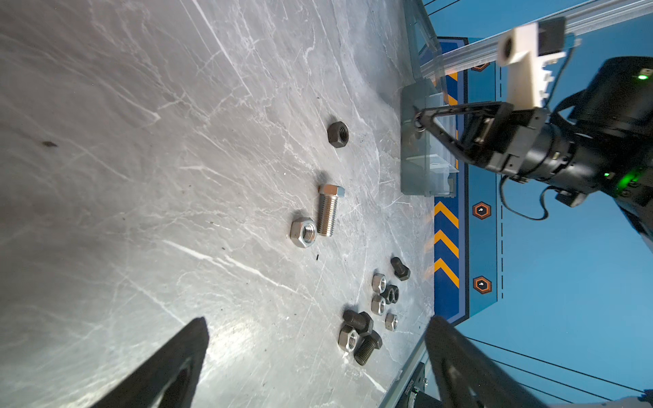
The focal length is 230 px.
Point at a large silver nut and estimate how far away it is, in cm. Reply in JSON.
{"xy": [302, 228], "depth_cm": 20.8}
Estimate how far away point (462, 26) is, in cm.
57.6
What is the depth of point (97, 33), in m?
0.111
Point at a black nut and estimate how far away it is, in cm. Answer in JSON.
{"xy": [336, 132], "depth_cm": 24.7}
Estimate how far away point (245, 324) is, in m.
0.175
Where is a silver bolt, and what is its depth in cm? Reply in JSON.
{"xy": [332, 191], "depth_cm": 23.0}
